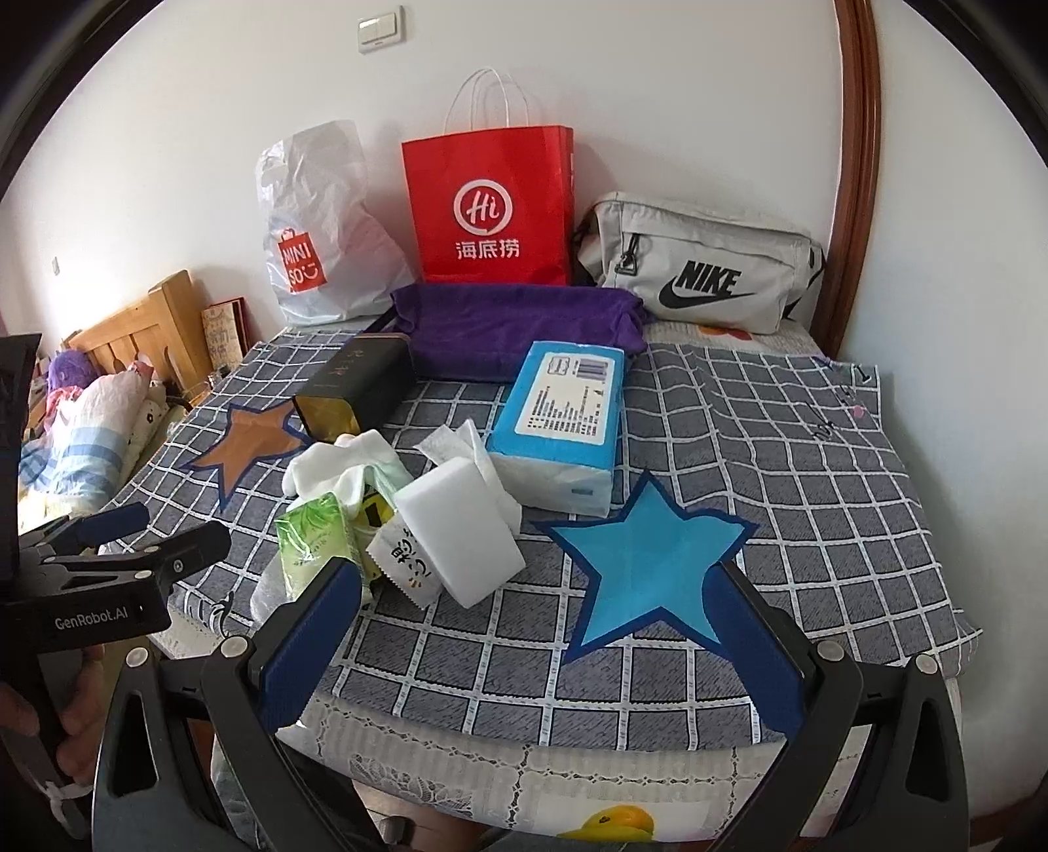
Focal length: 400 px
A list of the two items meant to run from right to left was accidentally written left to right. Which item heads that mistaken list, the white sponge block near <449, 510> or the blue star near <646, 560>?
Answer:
The white sponge block.
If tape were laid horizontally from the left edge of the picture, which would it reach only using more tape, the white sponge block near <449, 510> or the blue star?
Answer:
The blue star.
